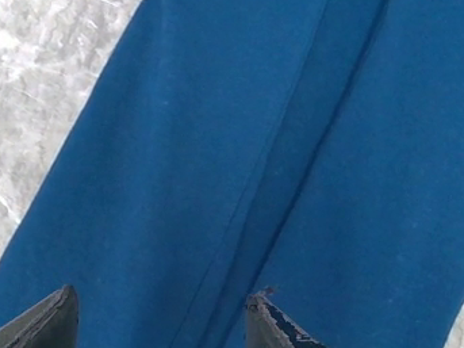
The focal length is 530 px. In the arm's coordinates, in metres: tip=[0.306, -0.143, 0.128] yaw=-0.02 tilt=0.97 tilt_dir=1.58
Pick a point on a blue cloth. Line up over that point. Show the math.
Blue cloth: pixel (310, 121)
Going straight down, the gripper lands at: (178, 298)
Error right in the image ≈ 0.065 m
Error up in the image ≈ 0.089 m
Image right, in the arm's axes = (cos(yaw), sin(yaw)) = (cos(-0.02), sin(-0.02)) = (1.000, -0.020)
Image up, in the arm's axes = (-sin(yaw), cos(yaw)) = (0.020, 1.000)
Move = error right * image right + error up * image up = 0.065 * (1.000, -0.020) + 0.089 * (0.020, 1.000) = (0.067, 0.088) m
Target = tip + move = (0.306, -0.143) + (0.067, 0.088) = (0.373, -0.055) m
Length of the move = sqrt(0.067^2 + 0.088^2) = 0.111 m
Lined up before moving (within 0.02 m)? 0.111 >= 0.02, so no
